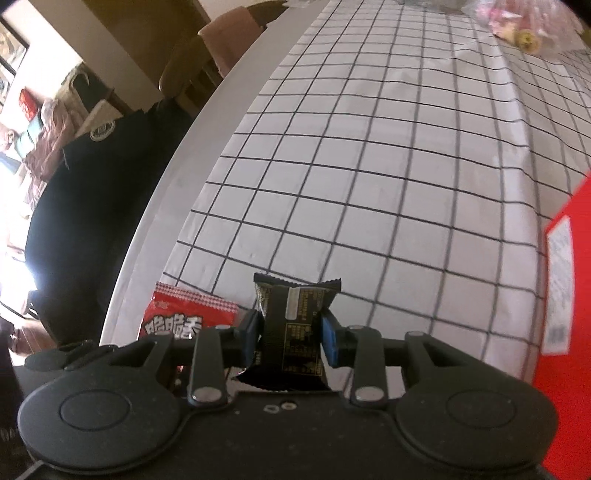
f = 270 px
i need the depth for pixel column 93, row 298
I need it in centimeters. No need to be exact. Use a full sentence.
The camera is separated from pixel column 93, row 298 by 52 centimeters.
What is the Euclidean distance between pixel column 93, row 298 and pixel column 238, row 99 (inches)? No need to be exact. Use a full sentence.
The actual distance between pixel column 93, row 298 and pixel column 238, row 99 is close to 21 inches.
